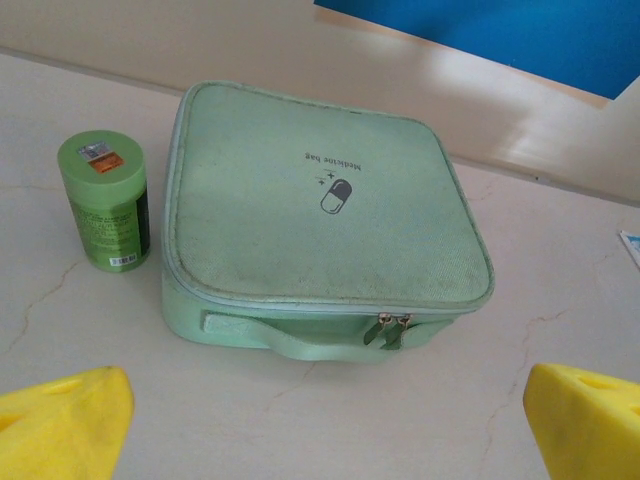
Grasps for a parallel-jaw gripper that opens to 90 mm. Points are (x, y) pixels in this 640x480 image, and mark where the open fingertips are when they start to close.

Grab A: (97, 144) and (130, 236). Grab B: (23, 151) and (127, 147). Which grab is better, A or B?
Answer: A

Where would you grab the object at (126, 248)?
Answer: [[47, 194], [162, 182]]

